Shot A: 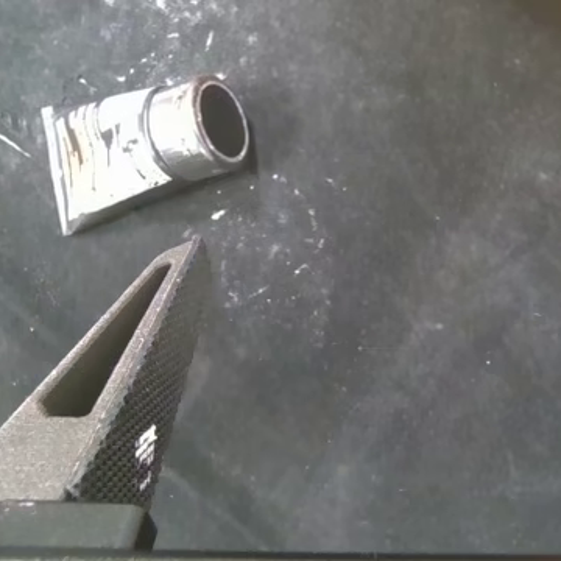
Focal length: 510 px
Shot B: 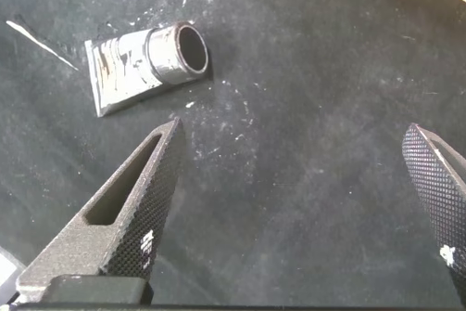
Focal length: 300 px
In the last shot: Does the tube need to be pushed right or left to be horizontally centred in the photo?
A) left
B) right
B) right
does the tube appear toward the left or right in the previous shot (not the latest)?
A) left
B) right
A) left
